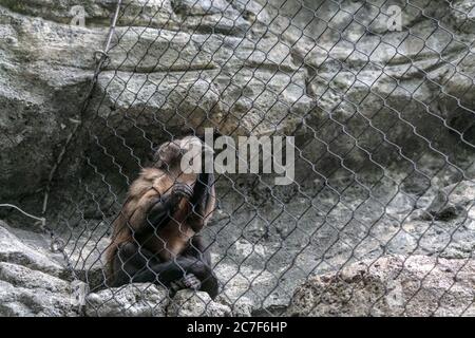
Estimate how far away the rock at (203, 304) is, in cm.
273.2
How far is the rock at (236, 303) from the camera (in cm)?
290.6
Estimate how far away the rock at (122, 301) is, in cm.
272.1
